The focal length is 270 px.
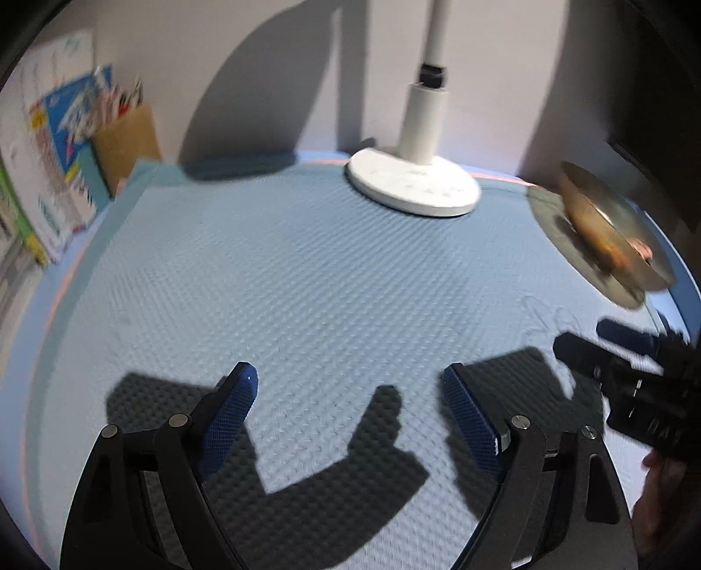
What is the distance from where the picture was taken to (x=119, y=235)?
0.203 meters

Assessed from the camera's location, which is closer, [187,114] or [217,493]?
[217,493]

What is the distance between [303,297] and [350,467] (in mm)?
109

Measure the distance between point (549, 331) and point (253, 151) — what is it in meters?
0.420

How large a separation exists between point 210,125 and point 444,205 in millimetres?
332

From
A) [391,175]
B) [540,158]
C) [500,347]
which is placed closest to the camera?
[500,347]

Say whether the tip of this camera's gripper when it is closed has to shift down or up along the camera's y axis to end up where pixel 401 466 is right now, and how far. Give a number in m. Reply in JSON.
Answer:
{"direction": "down", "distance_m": 0.052}

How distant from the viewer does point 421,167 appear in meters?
0.294

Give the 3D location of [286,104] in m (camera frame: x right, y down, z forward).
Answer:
(-0.082, -0.255, 0.291)

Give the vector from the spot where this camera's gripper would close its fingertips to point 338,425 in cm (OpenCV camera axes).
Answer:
(-0.4, 3.2, -0.5)

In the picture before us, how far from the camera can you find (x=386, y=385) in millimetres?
142

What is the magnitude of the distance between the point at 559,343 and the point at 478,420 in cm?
8.7

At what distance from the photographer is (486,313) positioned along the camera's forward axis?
0.179 meters

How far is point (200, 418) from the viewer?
0.069 metres

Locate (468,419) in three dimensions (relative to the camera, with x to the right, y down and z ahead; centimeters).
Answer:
(4.3, 4.5, 8.2)

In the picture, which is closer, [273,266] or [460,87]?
[273,266]

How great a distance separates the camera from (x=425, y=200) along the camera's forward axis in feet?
0.787

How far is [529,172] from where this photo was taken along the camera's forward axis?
14.77 inches

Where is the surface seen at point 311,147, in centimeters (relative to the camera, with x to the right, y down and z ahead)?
(-5.2, -21.2, 34.7)

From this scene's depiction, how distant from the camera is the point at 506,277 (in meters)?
0.207

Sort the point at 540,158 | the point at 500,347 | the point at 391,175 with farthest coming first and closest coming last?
the point at 540,158 > the point at 391,175 > the point at 500,347

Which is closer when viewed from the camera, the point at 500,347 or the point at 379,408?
the point at 379,408

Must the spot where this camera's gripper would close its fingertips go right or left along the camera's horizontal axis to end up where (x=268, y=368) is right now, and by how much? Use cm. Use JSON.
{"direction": "left", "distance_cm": 4.4}

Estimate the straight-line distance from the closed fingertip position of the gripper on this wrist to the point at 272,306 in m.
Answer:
0.067

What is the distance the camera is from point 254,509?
9.2cm

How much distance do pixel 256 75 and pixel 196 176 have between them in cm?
15.6

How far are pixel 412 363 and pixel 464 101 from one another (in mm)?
370
